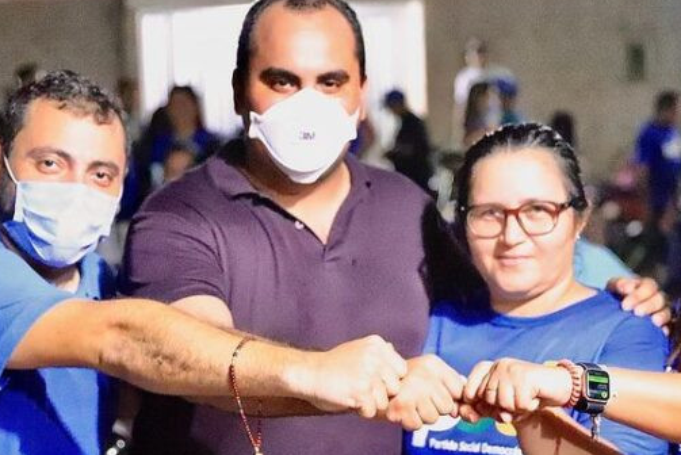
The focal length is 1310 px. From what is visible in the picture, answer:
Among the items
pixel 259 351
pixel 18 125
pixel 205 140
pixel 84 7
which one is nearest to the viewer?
pixel 259 351

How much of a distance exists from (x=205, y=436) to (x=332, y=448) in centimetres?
25

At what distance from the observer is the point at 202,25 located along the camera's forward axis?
16109mm

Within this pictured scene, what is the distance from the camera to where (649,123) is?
12.0 m

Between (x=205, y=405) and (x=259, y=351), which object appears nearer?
(x=259, y=351)

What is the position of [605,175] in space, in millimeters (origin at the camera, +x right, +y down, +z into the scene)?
(3365, -661, 16556)

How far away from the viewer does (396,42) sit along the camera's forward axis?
54.5 ft

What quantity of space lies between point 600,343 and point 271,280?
665mm

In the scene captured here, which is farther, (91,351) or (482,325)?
(482,325)

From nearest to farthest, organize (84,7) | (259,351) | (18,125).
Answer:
(259,351) → (18,125) → (84,7)

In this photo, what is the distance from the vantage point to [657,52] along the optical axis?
54.9ft

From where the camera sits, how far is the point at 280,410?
7.23 feet

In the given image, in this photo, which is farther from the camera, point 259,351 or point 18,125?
point 18,125

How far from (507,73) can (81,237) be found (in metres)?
12.2

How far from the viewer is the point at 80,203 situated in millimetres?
2431

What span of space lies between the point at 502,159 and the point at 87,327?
874 mm

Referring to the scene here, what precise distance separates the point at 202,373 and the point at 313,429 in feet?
1.77

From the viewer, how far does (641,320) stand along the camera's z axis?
254 centimetres

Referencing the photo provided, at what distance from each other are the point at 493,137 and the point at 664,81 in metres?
14.8

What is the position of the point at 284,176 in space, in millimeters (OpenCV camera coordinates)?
(-114, -104, 2720)

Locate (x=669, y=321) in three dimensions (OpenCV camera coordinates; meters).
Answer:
(0.67, 0.19, 2.66)

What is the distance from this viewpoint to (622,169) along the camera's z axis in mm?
12679

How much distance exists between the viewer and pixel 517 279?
8.18ft
